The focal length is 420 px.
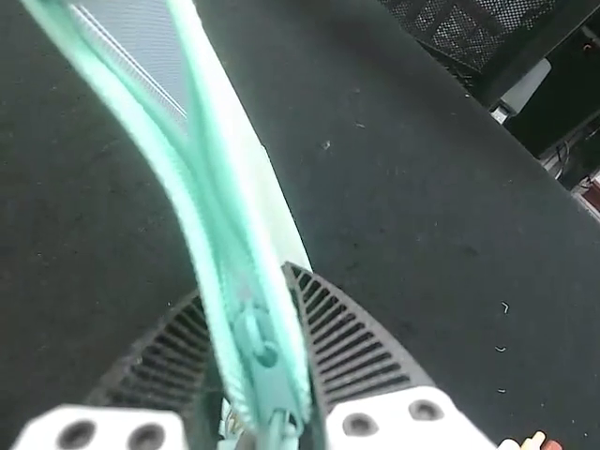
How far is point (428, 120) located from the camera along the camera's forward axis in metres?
0.411

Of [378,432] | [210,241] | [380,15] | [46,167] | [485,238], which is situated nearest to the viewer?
[378,432]

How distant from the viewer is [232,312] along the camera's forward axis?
10.2cm

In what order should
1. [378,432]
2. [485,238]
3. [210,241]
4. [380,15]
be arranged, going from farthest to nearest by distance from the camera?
[380,15], [485,238], [210,241], [378,432]

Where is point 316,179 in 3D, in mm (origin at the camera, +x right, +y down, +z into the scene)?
(16, -32, 336)

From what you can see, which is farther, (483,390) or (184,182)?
(483,390)

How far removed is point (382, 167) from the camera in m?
0.364

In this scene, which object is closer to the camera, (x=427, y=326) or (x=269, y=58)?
(x=427, y=326)

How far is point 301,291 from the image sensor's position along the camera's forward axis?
116mm

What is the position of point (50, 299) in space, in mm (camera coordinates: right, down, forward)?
(-139, 45, 241)

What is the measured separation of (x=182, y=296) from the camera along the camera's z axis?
0.263 meters

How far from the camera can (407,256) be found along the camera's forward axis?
329 mm

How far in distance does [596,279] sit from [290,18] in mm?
374

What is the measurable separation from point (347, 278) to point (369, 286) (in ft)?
0.058

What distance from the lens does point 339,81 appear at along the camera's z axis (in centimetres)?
39.9

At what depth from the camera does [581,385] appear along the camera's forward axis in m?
0.320

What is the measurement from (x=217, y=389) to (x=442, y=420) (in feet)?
0.159

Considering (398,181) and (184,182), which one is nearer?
(184,182)

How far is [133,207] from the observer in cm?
28.0

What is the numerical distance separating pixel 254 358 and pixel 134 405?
0.028m

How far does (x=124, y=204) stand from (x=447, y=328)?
24.2cm

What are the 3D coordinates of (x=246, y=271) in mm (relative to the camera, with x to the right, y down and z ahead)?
(-12, 12, 101)

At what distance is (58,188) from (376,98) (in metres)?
0.279
